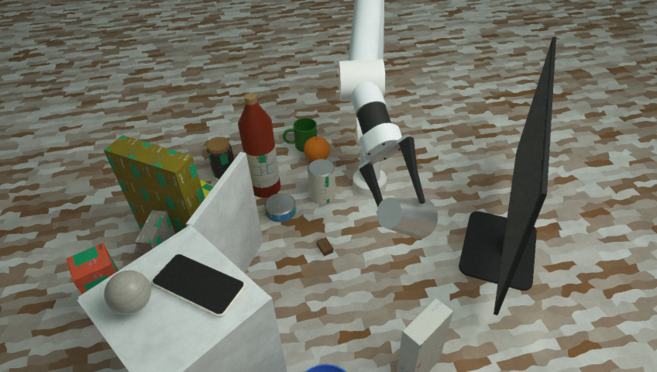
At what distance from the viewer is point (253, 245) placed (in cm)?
114.9

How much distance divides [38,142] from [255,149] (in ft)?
2.829

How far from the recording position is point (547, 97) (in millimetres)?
881

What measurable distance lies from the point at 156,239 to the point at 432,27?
5.304 ft

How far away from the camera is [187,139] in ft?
5.052

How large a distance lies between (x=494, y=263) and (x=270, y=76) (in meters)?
1.135

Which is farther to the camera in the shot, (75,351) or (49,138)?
(49,138)

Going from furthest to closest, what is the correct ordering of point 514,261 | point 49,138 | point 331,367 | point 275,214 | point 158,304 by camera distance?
1. point 49,138
2. point 275,214
3. point 331,367
4. point 514,261
5. point 158,304

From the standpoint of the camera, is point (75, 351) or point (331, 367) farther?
point (75, 351)

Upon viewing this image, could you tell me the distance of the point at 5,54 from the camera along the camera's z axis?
2037 millimetres

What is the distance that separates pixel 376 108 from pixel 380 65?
87 mm

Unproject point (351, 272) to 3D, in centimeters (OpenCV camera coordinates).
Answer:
(5.6, 21.1, 112.7)

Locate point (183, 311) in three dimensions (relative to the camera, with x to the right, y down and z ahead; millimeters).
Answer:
(-226, 195, 719)

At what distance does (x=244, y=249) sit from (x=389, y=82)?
0.964 metres

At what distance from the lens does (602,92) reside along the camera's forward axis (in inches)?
65.74

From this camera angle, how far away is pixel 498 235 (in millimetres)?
1183

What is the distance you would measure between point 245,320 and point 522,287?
2.231 ft

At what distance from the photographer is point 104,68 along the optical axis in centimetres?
191.6

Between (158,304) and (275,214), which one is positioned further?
(275,214)

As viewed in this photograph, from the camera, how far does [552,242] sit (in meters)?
1.174

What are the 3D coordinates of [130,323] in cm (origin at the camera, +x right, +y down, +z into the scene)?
(-30.3, 21.0, 70.6)

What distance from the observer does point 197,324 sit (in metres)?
0.702

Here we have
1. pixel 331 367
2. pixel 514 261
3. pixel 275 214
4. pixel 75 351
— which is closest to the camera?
pixel 514 261
